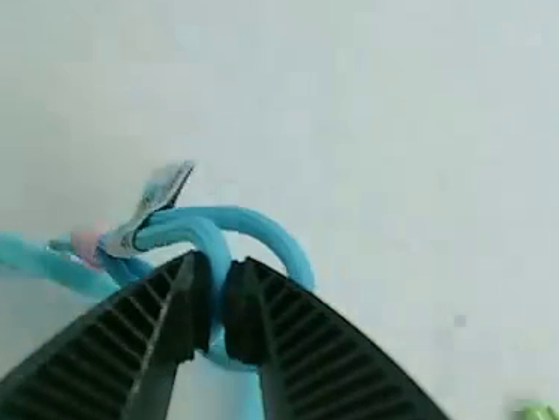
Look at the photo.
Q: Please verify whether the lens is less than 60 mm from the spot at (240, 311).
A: nope
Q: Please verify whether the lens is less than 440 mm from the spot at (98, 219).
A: yep
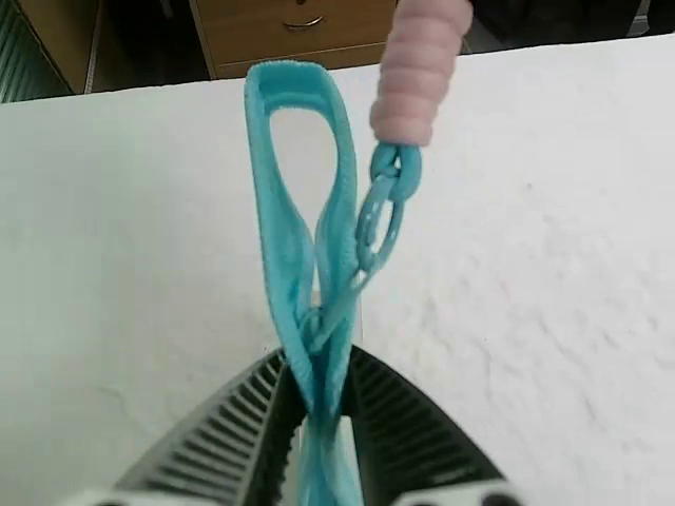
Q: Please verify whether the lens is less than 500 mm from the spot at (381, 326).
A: yep
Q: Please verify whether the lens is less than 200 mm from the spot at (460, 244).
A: nope
